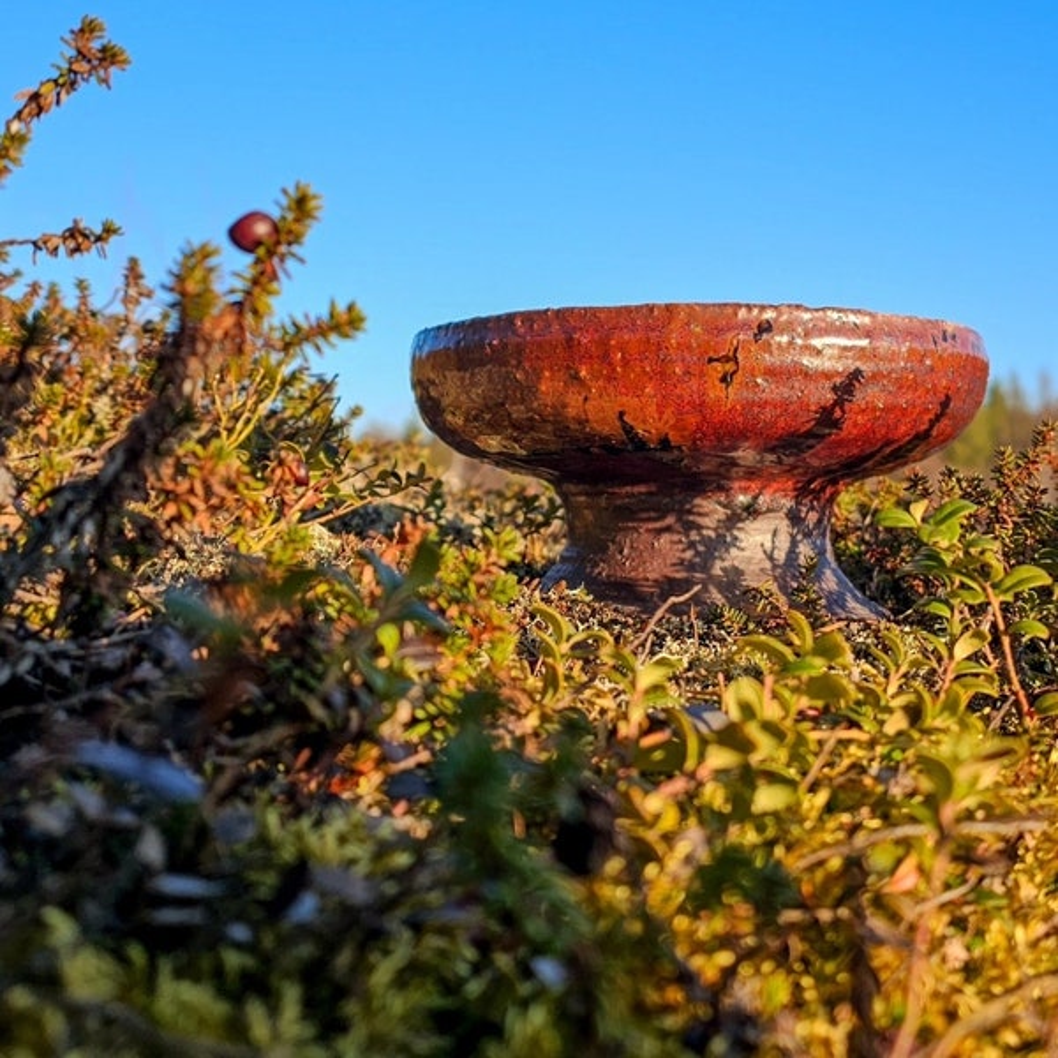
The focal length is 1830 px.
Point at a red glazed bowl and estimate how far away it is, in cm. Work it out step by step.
Pixel: (699, 425)
Edge pixels: (429, 425), (968, 420)
Size in pixels = √((968 - 429)² + (425 - 420)²) = 539 px
Actual size ≈ 10.6 cm
Distance from the camera = focal length · actual size / size in pixels = 1830 · 10.6 / 539 = 36.0 cm
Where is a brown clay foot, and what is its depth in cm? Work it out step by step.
Pixel: (699, 549)
Edge pixels: (572, 535), (882, 612)
Size in pixels = √((882 - 572)² + (612 - 535)²) = 319 px
Actual size ≈ 6.5 cm
Distance from the camera = focal length · actual size / size in pixels = 1830 · 6.5 / 319 = 37.3 cm
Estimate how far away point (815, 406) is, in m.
0.352
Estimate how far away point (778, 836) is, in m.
0.237
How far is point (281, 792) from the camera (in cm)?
23.6
